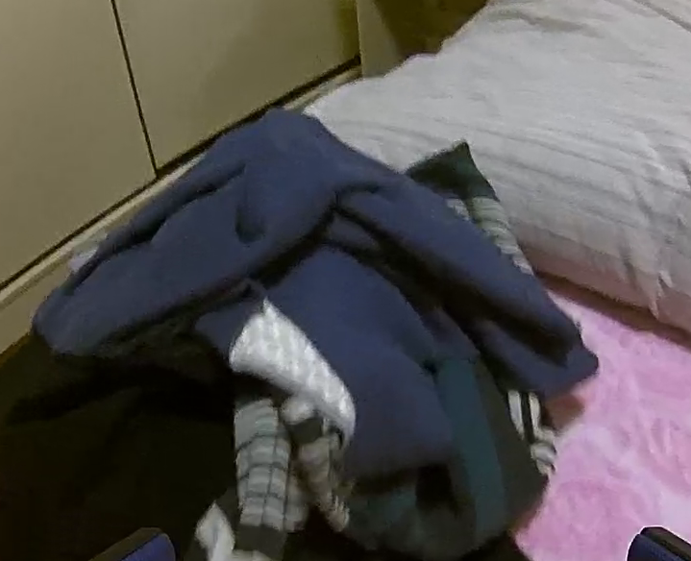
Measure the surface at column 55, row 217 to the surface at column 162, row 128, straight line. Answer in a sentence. The 3D distance between the surface at column 55, row 217 and the surface at column 162, row 128 comes to 0.340 meters.
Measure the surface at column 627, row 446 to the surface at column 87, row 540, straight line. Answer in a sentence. The 3D distance between the surface at column 627, row 446 and the surface at column 87, row 540 comes to 0.391 meters.
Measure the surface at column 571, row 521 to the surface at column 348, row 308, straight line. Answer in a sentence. The 3D distance between the surface at column 571, row 521 and the surface at column 348, row 308 comes to 0.222 meters.
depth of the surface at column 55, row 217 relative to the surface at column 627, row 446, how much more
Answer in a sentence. The additional distance from the camera to the surface at column 55, row 217, beyond the surface at column 627, row 446, is 1.001 meters.
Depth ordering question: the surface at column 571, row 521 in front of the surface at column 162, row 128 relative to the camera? yes
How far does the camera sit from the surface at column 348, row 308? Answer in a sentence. The surface at column 348, row 308 appears at a camera distance of 0.421 meters.
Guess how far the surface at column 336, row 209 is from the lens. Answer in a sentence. The distance between the lens and the surface at column 336, row 209 is 0.449 meters.
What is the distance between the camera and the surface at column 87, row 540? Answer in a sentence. The distance from the camera to the surface at column 87, row 540 is 0.370 meters.
